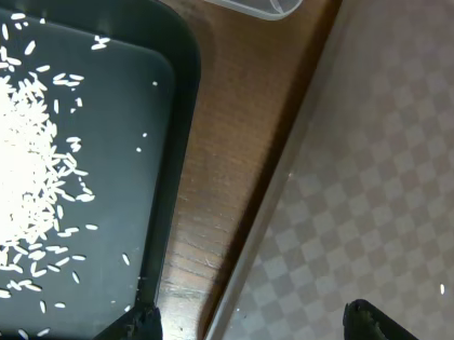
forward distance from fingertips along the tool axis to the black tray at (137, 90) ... 11 cm.
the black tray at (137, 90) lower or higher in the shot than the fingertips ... Higher.
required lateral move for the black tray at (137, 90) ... Left.
